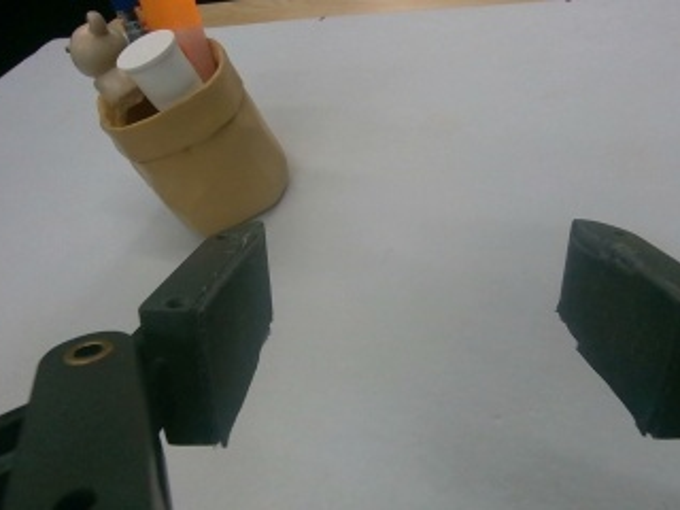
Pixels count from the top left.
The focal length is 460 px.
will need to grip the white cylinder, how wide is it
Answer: About 2.3 cm across.
